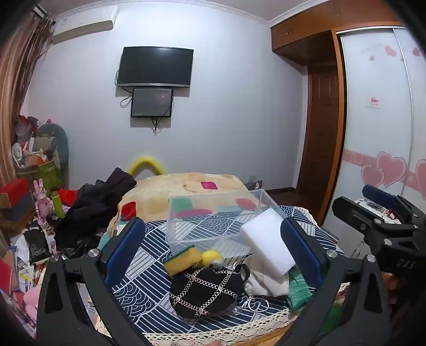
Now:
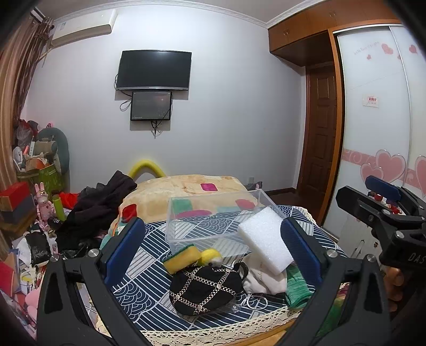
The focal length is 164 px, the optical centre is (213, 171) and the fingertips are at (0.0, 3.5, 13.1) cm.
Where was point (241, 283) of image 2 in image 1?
[242, 285]
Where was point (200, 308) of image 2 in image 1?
[201, 310]
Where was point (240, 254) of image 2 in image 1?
[241, 255]
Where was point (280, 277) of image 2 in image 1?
[282, 280]
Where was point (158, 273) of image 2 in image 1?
[158, 274]
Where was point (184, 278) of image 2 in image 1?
[184, 280]
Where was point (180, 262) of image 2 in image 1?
[181, 263]
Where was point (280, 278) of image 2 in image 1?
[282, 280]
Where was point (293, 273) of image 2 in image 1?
[295, 275]
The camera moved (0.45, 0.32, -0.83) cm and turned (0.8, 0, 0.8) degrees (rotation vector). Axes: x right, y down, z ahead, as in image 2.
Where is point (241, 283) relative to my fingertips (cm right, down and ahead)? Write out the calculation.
Same point in image 1: (242, 285)
Lens distortion: too large to triangulate
Estimated depth ≈ 22.3 cm
Right of the camera ≈ 4.5 cm
Down from the camera ≈ 18.4 cm
Offset = (right, down, depth) - fingertips = (4.5, 18.4, 22.3) - (0.0, 3.5, 13.1) = (4.5, 14.9, 9.2) cm
Between the fingers? no
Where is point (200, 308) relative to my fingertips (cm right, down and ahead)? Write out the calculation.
Same point in image 1: (201, 310)
Lens distortion: too large to triangulate
Estimated depth ≈ 17.2 cm
Right of the camera ≈ -1.9 cm
Down from the camera ≈ 19.3 cm
Offset = (right, down, depth) - fingertips = (-1.9, 19.3, 17.2) - (0.0, 3.5, 13.1) = (-1.9, 15.8, 4.1) cm
Between the fingers? no
